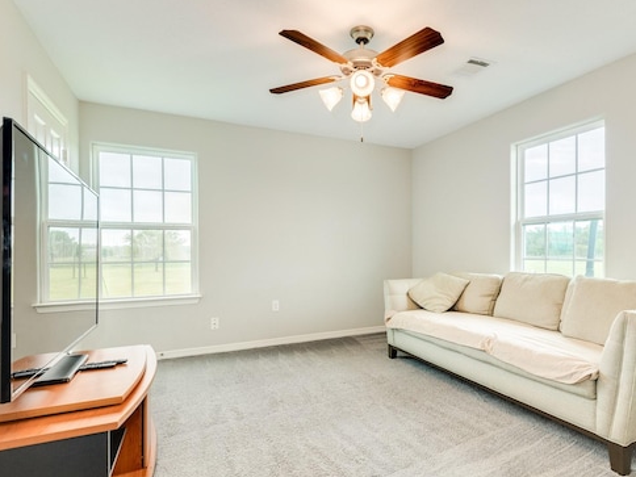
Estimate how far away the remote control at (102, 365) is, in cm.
183.4
